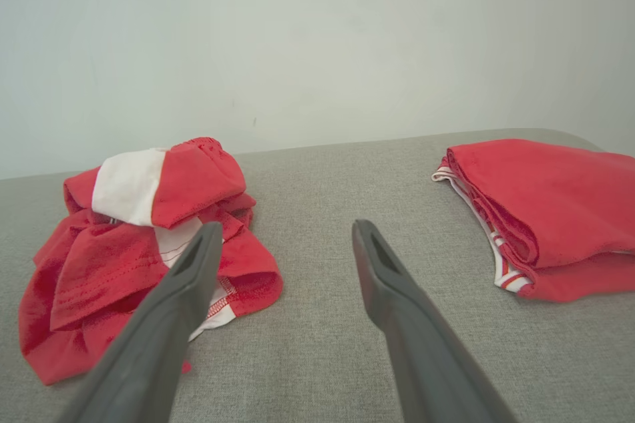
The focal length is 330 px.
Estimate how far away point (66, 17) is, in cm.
51.8
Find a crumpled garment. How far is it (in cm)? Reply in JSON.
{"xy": [93, 271], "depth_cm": 18.1}
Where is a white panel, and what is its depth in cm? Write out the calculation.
Position in the image: (128, 183)
Endpoints: (96, 178), (157, 188)
Apparent size = √((157 − 96)² + (188 − 178)²) = 62 px
Actual size ≈ 3.7 cm
Depth = focal length × actual size / apparent size = 330 × 3.7 / 62 = 19.7 cm
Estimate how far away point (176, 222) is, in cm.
20.0
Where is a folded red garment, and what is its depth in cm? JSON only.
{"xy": [572, 198], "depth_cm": 23.3}
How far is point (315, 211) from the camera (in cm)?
30.5
